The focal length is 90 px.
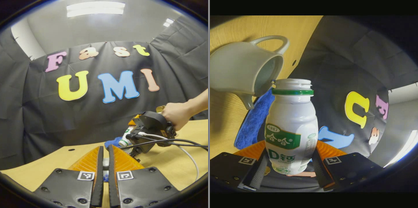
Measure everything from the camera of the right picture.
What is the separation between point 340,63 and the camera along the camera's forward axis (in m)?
0.673

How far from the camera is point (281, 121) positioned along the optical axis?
71 millimetres

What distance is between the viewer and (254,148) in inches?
3.16

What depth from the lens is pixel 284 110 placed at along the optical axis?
74mm

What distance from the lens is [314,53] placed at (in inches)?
24.56

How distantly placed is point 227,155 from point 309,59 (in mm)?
768

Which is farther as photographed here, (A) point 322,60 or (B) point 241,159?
(A) point 322,60

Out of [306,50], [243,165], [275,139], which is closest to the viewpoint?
[243,165]

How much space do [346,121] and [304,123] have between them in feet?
2.062

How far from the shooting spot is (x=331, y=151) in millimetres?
98

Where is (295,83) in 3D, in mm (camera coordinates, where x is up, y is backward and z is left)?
(22, -77, 16)

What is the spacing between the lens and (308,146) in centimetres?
8.8

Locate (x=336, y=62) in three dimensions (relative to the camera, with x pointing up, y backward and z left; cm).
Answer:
(40.6, -66.9, -23.6)

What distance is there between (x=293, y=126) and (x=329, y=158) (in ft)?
0.192

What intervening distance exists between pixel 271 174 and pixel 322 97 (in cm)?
69.6

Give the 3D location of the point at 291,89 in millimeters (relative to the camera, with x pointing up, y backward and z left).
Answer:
(15, -76, 19)

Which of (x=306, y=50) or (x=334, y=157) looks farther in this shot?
(x=306, y=50)

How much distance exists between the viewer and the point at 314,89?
0.596 metres

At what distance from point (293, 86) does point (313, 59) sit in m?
0.693

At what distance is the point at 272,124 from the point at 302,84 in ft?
0.169

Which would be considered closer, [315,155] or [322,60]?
[315,155]

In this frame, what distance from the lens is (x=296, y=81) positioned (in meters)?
0.077

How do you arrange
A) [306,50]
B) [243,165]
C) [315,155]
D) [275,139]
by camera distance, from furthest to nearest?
[306,50] → [315,155] → [275,139] → [243,165]
